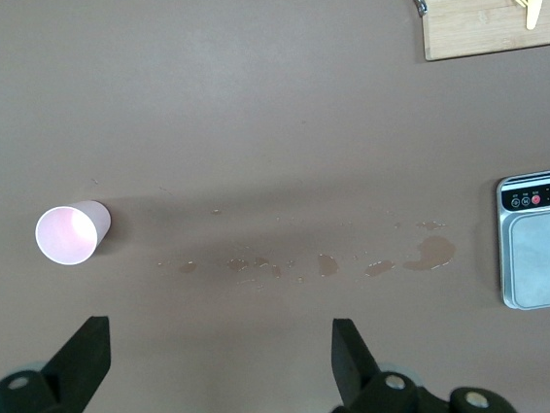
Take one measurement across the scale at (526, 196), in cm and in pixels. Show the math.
Real size ≈ 19.8 cm
Opposite edges: (525, 175), (525, 309)
Apparent size = 309 - 175 = 134 px
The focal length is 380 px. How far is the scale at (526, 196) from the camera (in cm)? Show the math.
Distance = focal length × real size / apparent size = 380 × 19.8 / 134 = 56.1 cm
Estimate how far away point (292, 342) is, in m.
0.591
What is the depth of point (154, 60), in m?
0.513
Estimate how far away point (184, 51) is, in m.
0.511
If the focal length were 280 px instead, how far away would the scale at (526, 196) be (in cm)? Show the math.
Distance = focal length × real size / apparent size = 280 × 19.8 / 134 = 41.4 cm
